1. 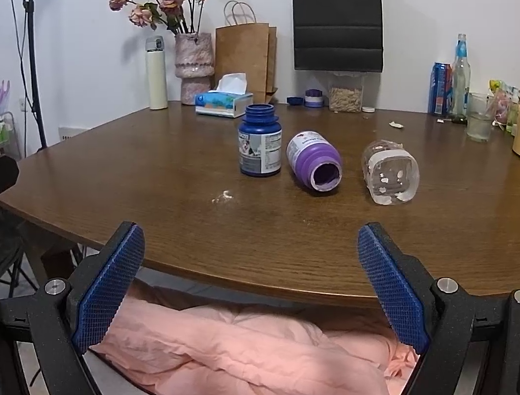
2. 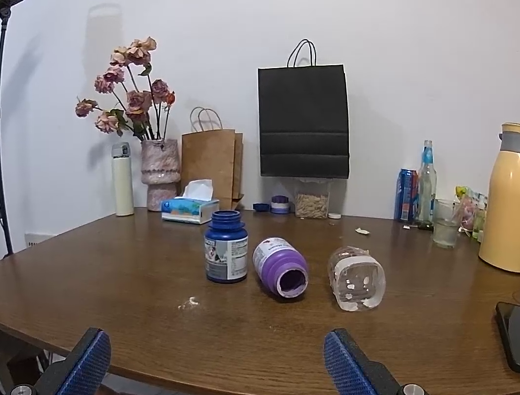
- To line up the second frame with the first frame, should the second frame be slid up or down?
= up
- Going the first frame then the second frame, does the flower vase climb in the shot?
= no
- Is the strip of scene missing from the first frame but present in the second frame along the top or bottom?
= top
